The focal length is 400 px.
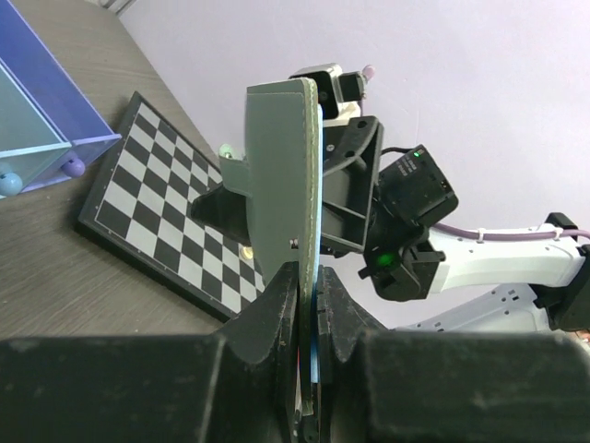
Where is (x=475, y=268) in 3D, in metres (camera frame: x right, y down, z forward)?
(0.193, 0.050, 0.417)

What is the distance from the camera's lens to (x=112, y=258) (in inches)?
16.20

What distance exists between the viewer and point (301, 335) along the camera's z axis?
0.107m

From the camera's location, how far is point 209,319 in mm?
488

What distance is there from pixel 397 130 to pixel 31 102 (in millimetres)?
607

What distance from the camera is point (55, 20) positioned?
1.888 feet

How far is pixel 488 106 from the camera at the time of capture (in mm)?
735

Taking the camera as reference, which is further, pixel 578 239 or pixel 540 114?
pixel 540 114

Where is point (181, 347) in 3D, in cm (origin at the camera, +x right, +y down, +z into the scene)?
(-1.0, 1.1, 3.4)

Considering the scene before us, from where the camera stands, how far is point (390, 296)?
15.63 inches

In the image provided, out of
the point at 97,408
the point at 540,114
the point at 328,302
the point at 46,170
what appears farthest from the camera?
the point at 540,114

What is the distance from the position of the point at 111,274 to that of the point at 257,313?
0.353 metres

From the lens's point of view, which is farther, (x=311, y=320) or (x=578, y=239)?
(x=578, y=239)

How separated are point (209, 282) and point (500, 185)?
596 mm

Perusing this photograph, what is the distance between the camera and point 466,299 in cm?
83.3

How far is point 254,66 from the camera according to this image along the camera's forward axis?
2.535ft

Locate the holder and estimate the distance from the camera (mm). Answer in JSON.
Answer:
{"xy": [279, 175], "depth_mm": 115}
